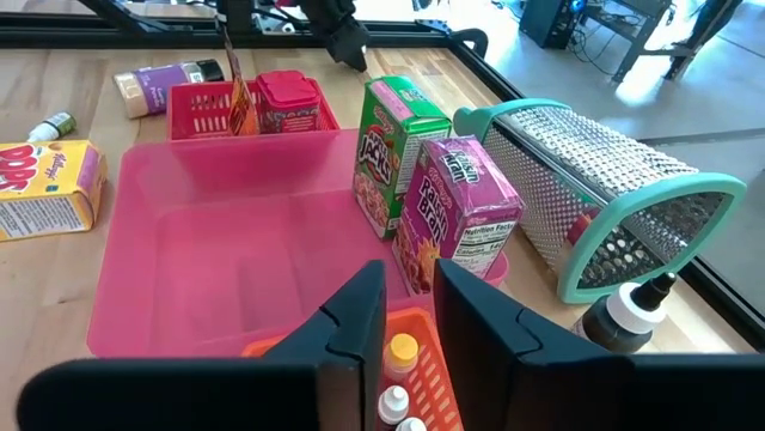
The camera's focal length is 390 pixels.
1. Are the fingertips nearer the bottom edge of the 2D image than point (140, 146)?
Yes.
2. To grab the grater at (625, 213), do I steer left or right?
Going by the photo, right.
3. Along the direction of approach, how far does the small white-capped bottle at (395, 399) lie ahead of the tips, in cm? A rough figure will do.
7 cm along the approach axis.
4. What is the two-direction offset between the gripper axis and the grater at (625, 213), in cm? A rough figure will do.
You'd move 15 cm right and 4 cm down.
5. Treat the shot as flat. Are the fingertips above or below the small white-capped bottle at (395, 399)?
The fingertips appear above the small white-capped bottle at (395, 399) in the shot.
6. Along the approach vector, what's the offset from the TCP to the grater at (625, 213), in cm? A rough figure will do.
15 cm along the approach axis.
